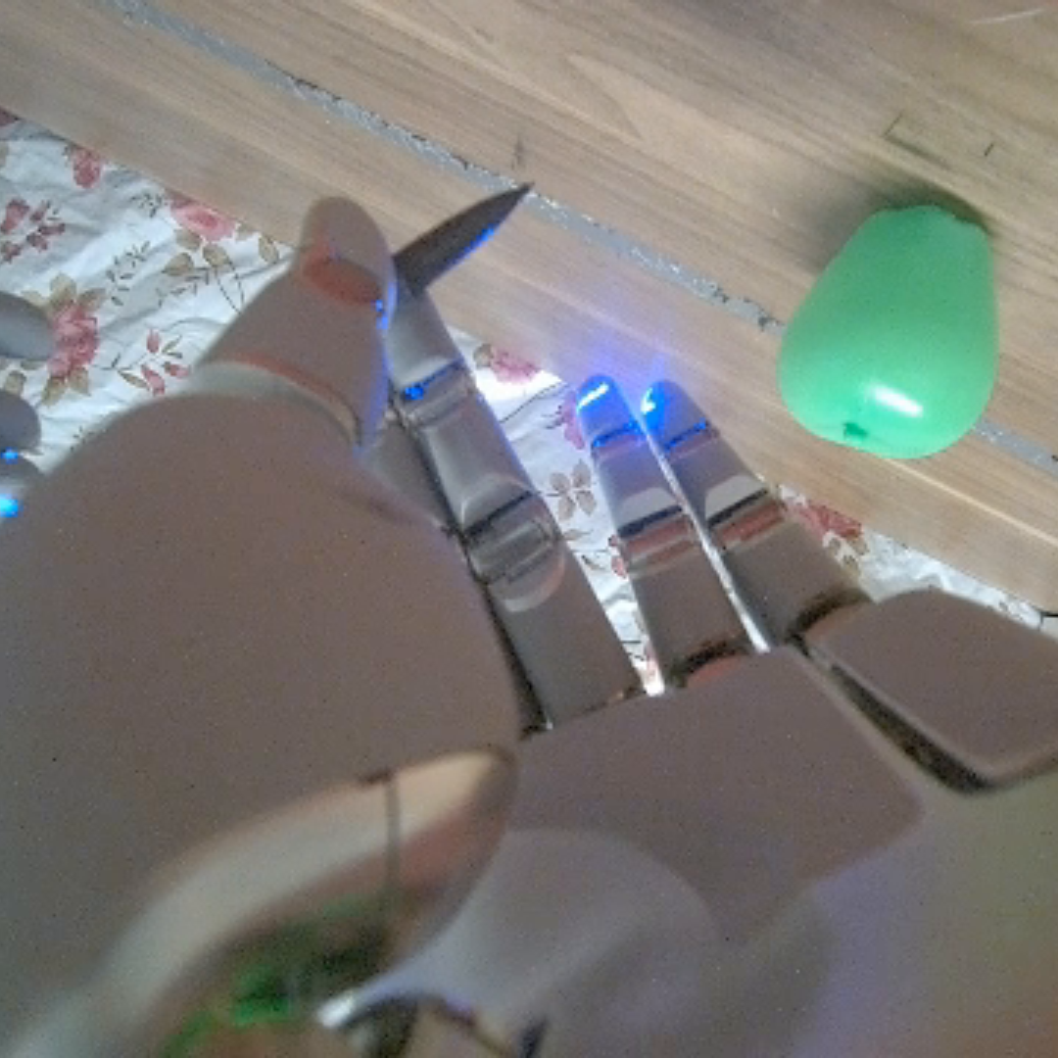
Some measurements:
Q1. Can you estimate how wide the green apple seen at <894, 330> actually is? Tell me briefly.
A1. The green apple seen at <894, 330> has a width of 62 millimetres.

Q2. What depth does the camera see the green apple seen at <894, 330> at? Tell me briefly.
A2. The distance between the lens and the green apple seen at <894, 330> is 203 millimetres.

